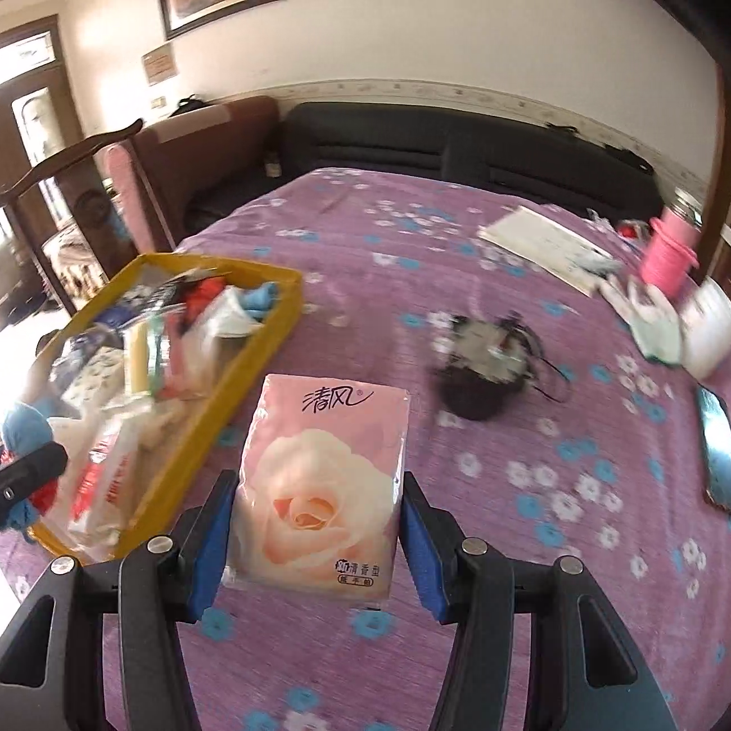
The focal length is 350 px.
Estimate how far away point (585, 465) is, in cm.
20.5
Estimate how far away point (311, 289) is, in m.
0.367
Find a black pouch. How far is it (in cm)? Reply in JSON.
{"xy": [483, 371], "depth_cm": 21.2}
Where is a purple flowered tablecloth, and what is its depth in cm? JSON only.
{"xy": [488, 450], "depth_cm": 22.8}
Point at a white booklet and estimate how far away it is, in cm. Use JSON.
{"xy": [539, 242], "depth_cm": 40.6}
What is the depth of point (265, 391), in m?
0.125
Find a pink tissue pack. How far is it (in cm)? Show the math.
Pixel: (320, 484)
Opposite edges: (239, 476), (400, 499)
Size in the image = √((400 − 239)² + (499 − 476)²) = 163 px
Actual size ≈ 5.2 cm
Depth = focal length × actual size ÷ size in the image = 350 × 5.2 ÷ 163 = 11.2 cm
